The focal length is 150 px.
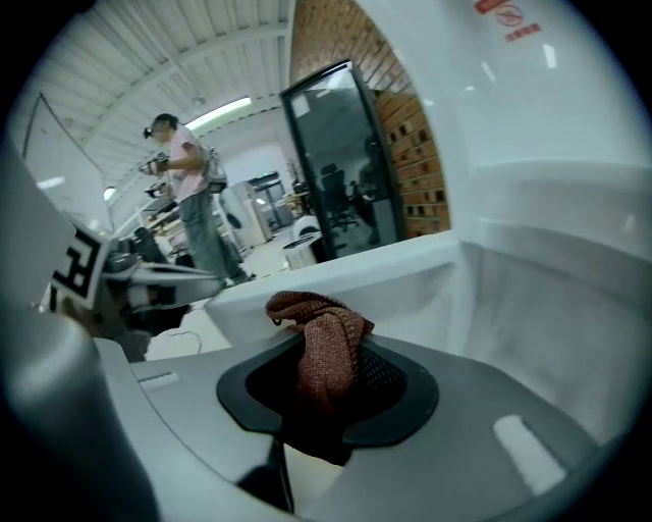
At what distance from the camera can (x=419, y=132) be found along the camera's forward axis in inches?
17.15

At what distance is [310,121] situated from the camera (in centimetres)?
53.6

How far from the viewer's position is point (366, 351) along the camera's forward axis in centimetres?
7.9

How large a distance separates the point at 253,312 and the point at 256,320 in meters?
0.010

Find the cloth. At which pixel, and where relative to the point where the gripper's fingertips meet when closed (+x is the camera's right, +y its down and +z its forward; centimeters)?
[326, 347], offset (0.6, 0.0, -2.3)

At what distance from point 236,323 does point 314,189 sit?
0.623 m

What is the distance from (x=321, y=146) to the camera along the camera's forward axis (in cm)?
56.8

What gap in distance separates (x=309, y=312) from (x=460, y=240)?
0.148m

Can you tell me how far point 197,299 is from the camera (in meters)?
0.137

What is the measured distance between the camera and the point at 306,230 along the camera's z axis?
114.2 centimetres

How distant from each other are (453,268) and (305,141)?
0.724m

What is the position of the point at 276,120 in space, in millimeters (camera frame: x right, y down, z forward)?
(-1130, -2987, 2628)

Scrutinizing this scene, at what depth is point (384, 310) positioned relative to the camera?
0.443 feet

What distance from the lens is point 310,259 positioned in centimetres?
81.7

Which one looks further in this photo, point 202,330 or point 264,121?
point 264,121

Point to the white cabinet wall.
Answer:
[540, 306]

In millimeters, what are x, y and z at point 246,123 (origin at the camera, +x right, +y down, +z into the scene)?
(-1787, -2898, 2485)

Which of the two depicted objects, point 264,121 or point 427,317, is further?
point 264,121

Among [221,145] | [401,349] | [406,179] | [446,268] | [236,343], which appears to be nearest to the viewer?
[401,349]
